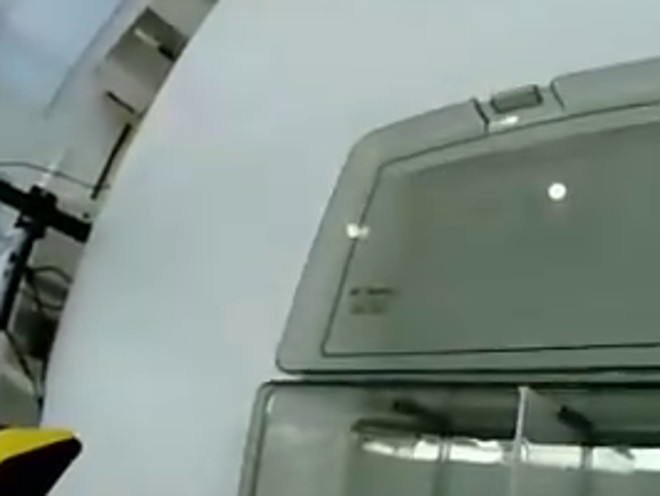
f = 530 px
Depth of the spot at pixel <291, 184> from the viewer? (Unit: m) 0.336 meters
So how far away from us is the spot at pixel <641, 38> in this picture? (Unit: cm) 19.6 centimeters
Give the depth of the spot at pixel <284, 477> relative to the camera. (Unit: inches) 7.0 inches
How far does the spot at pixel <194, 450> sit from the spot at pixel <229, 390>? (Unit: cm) 4.6 centimeters
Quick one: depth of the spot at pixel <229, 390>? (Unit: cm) 28.6 centimeters
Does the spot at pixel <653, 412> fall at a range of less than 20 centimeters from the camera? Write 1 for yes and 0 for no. 1
